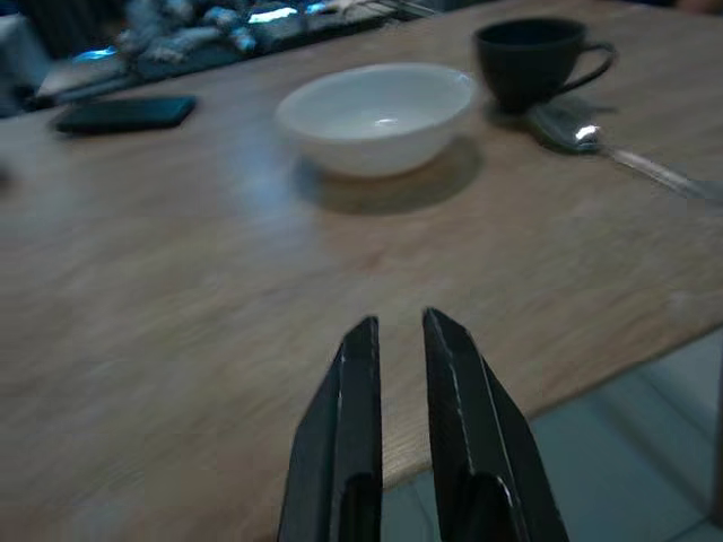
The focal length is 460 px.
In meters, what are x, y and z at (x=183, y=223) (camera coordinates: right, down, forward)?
(-0.150, -0.039, 0.376)

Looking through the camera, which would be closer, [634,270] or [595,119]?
[634,270]

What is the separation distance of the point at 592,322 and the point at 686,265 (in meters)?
0.07

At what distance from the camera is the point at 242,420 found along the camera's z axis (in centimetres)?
21.9

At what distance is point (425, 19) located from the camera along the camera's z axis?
840mm

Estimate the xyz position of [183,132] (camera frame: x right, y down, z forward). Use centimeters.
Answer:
(-21.5, -16.1, 53.9)

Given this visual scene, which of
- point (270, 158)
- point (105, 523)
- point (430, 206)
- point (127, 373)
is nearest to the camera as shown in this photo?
point (105, 523)

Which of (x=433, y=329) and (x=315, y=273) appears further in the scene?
(x=315, y=273)

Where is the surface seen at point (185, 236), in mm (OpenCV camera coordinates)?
(-141, -26, 358)

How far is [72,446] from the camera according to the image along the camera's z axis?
22.4 cm

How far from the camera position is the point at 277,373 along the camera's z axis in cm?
23.7

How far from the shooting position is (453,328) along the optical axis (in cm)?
9.3

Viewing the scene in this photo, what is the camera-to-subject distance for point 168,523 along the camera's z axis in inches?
7.33

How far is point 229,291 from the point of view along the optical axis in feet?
0.97

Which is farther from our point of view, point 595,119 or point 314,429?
point 595,119

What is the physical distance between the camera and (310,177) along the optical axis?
0.40m

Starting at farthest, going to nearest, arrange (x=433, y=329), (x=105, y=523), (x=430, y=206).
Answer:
1. (x=430, y=206)
2. (x=105, y=523)
3. (x=433, y=329)

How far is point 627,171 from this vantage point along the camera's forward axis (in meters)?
0.33

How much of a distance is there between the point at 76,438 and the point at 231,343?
8.6cm

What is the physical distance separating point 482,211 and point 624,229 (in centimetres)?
8.8

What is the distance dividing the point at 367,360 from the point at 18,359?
285 mm

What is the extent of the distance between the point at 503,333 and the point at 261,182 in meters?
0.26
